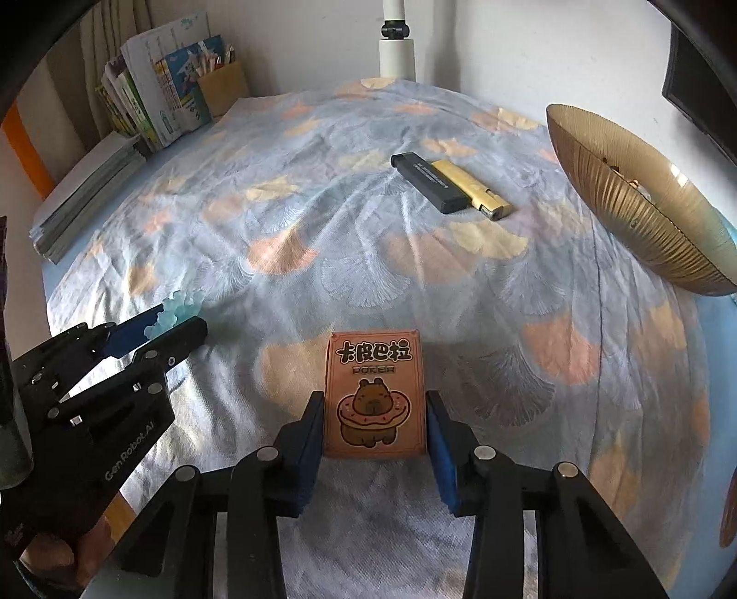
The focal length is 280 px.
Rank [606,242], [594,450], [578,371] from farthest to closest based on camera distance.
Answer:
[606,242]
[578,371]
[594,450]

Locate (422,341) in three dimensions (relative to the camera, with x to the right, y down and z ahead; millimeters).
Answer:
(25, 7, 140)

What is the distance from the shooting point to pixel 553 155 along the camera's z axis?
0.766 feet

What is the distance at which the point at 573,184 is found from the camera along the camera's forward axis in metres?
0.171

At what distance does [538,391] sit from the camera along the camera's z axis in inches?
4.75

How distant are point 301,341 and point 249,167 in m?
0.226

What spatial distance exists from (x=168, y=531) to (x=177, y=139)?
0.673 m

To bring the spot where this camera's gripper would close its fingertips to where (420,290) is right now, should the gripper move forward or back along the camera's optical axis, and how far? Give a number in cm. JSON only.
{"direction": "forward", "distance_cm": 2.5}

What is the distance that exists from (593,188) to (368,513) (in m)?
0.239

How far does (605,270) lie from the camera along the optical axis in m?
0.153

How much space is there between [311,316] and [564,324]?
0.144m

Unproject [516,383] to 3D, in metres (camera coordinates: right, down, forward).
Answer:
(0.071, 0.028, 0.124)

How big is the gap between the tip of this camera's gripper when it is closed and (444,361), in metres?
0.040

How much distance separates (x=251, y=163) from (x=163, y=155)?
321 mm

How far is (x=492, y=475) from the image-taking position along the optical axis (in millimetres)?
64

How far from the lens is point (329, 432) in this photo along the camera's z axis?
10.1 centimetres

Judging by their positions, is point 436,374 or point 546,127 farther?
point 546,127

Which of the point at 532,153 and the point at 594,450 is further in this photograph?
the point at 532,153

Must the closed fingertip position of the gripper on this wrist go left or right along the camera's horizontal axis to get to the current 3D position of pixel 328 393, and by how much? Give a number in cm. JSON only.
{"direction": "left", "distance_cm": 1.8}

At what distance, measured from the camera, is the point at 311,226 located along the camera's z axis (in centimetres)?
18.8

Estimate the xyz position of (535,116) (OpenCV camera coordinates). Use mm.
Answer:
(235, -301, 272)

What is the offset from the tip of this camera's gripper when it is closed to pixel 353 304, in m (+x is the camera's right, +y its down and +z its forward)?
(-0.011, -0.048, 0.025)

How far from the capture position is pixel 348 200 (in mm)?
200

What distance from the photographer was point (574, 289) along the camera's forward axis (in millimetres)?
147

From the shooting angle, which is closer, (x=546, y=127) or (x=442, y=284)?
(x=442, y=284)

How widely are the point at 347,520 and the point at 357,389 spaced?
0.058 metres

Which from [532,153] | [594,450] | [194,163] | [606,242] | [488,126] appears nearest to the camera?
[594,450]
